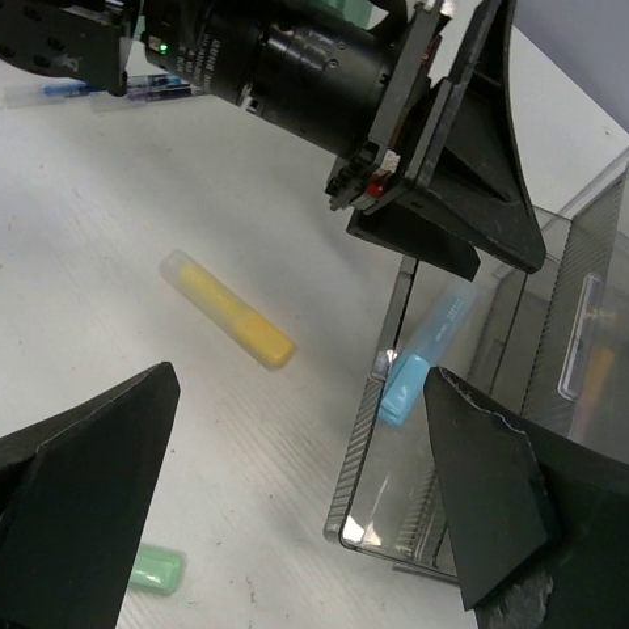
If the photo were cut vertically halfway between the green highlighter at column 157, row 570 and the blue highlighter at column 426, row 351, would the blue highlighter at column 426, row 351 be on the right or left piece?
right
Along the image's horizontal, which way should someone push the blue highlighter at column 426, row 351 to move it toward the green highlighter at column 157, row 570, right or left?
left
Reading the picture as a north-up map, is the blue highlighter at column 426, row 351 further north than the green highlighter at column 157, row 570?
yes
